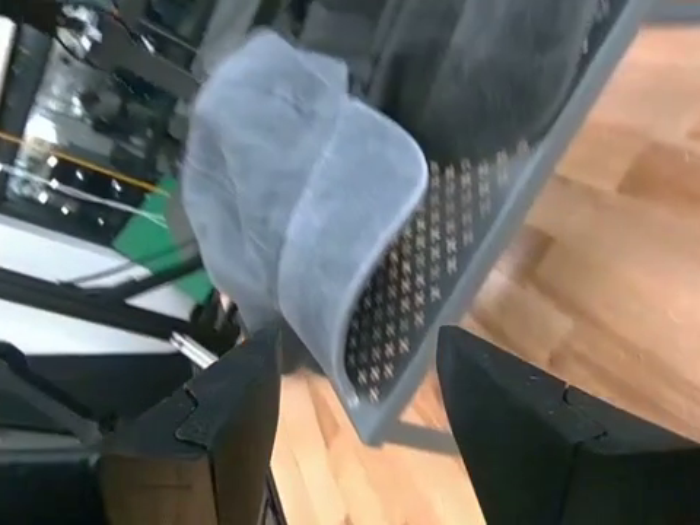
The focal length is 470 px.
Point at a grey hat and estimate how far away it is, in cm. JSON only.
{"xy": [306, 169], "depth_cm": 24.1}
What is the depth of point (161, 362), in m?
3.66
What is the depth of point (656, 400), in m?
0.26
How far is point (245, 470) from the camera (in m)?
0.07
